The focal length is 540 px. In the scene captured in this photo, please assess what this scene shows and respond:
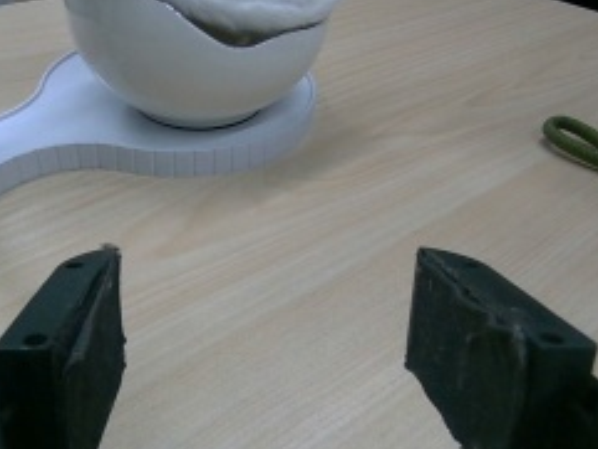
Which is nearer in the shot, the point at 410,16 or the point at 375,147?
the point at 375,147

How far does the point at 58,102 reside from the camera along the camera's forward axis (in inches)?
11.46

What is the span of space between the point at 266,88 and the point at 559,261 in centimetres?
15.4

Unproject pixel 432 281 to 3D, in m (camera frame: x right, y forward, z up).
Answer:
(0.023, 0.099, -0.010)

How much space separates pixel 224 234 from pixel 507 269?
0.124 metres

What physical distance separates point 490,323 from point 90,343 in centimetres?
5.8

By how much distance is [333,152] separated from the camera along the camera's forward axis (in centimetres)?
30.7

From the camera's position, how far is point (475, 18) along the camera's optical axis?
51.6 centimetres

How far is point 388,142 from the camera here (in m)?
0.323

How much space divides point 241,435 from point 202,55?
155 millimetres

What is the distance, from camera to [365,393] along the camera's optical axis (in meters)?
0.186

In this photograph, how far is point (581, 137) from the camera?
13.46 inches

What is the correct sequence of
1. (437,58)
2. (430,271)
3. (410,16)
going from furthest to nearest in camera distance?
(410,16) > (437,58) > (430,271)

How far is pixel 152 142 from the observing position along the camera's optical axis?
0.267 m

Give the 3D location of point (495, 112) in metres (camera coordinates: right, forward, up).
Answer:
(0.123, 0.369, 0.071)

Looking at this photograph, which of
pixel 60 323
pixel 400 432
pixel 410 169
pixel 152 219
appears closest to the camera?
pixel 60 323

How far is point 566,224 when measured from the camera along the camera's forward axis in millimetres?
278

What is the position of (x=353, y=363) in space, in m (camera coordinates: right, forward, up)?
(0.019, 0.195, -0.050)

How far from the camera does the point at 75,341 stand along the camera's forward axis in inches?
2.87

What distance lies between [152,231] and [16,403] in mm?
176

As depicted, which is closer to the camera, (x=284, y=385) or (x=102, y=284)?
(x=102, y=284)

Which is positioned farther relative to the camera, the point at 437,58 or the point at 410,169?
the point at 437,58

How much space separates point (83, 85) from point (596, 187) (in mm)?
291
